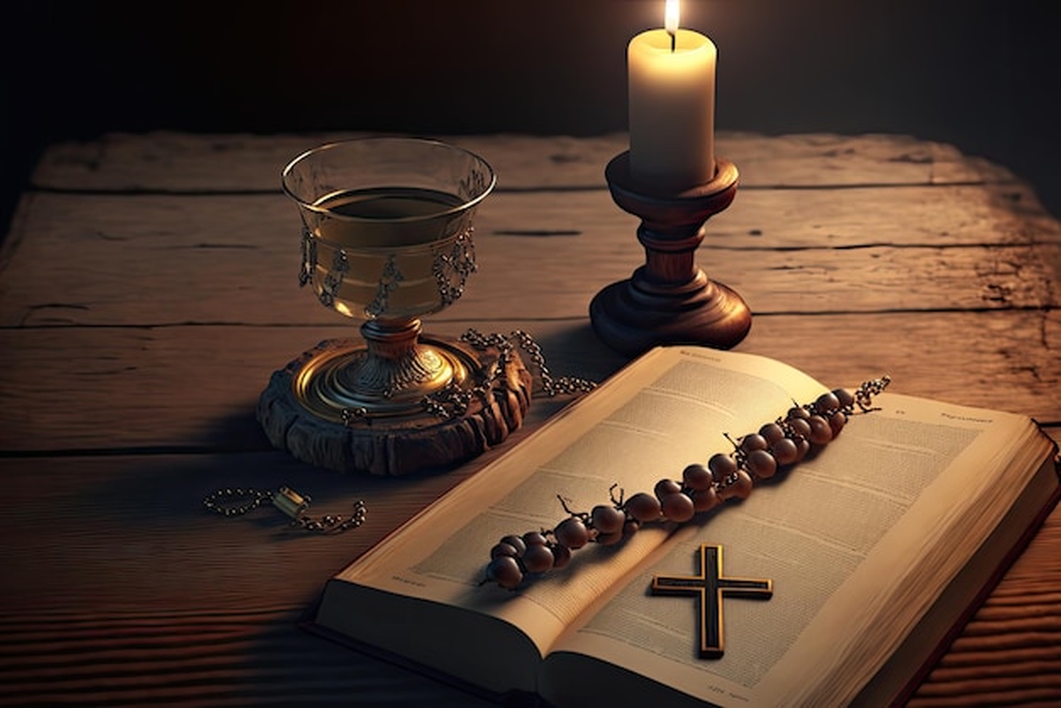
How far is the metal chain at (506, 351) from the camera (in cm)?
131.1
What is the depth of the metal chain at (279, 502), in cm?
121.0
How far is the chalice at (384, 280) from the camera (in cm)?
125.0
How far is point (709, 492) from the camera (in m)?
1.16
